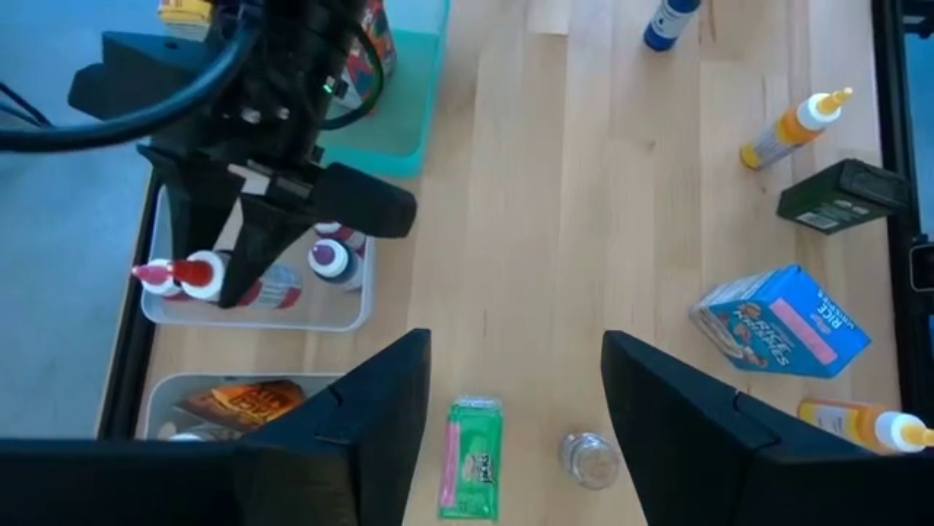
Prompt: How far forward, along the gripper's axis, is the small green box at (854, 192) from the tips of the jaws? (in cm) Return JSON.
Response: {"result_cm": 29.3}

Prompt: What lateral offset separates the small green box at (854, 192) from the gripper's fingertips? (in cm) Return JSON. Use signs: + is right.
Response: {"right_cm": 30.8}

